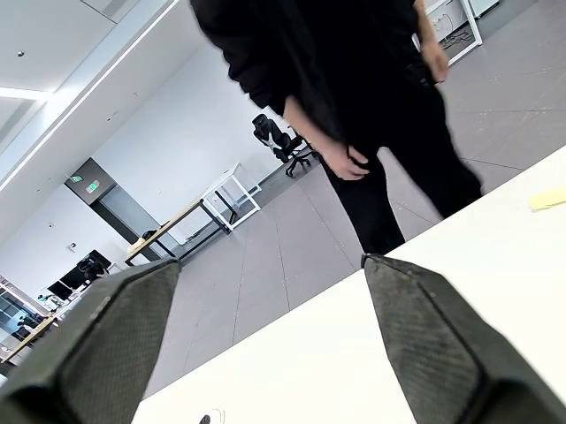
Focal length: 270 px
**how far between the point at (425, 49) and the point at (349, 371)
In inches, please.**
About 28.5 in, straight-line.

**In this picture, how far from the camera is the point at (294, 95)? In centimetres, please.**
About 60.4 cm from the camera.

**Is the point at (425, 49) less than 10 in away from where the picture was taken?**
No.

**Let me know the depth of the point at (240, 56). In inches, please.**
Depth: 21.7 in.

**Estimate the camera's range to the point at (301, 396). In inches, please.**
Maybe 13.3 in.

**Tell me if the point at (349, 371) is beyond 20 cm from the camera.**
Yes.

